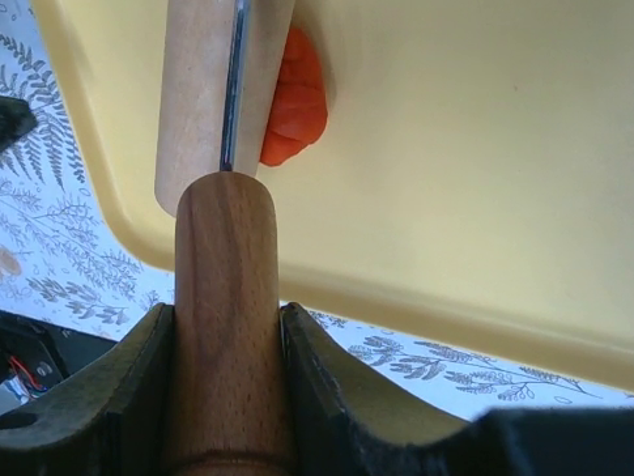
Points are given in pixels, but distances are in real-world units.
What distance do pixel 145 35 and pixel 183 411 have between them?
19.0 cm

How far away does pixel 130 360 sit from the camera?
0.318 feet

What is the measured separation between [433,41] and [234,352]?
0.131 metres

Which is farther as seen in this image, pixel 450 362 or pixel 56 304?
pixel 56 304

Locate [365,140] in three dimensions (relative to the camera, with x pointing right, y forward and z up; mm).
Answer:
(18, 226, 38)

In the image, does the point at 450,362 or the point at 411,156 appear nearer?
the point at 411,156

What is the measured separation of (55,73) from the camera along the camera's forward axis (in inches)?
10.56

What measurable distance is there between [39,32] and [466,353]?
260mm

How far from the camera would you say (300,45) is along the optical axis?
0.204 metres

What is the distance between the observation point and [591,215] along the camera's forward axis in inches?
8.08

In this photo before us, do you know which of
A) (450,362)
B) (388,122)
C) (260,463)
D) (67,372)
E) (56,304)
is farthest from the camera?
(67,372)

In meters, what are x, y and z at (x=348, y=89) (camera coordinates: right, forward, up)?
(0.011, 0.217, 0.056)

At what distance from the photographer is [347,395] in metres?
0.086

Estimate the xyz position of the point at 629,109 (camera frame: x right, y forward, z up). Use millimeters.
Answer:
(92, 183, 38)

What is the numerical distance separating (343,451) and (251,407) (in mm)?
37

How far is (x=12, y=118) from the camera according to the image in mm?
226

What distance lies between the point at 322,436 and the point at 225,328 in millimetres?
37

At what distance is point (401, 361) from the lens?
0.938 feet

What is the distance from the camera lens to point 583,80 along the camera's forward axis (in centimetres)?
18.3

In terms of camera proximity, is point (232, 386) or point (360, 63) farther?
point (360, 63)

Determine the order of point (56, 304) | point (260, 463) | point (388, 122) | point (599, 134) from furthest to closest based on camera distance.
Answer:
1. point (56, 304)
2. point (388, 122)
3. point (599, 134)
4. point (260, 463)

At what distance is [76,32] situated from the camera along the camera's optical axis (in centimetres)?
25.9

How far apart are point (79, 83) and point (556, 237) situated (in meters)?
0.229
